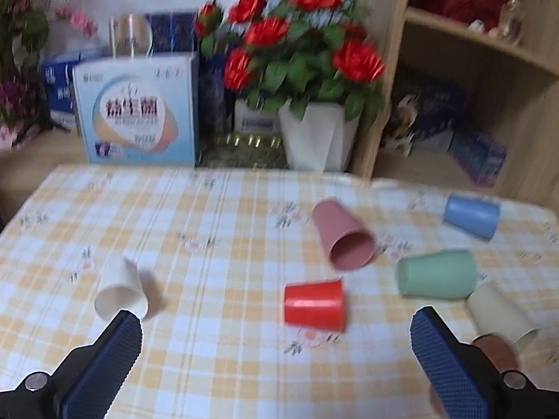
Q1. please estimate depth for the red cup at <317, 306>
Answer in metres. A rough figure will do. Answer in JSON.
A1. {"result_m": 0.35}

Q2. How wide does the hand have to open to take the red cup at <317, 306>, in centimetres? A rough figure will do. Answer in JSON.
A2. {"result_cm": 7}

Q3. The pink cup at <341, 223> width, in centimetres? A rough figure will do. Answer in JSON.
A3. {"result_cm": 6}

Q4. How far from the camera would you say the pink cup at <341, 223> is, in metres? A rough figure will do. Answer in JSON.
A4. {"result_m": 0.45}

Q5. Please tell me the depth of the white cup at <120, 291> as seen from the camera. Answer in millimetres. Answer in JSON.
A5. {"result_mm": 355}

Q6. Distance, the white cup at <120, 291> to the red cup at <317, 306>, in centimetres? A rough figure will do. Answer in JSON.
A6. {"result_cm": 23}

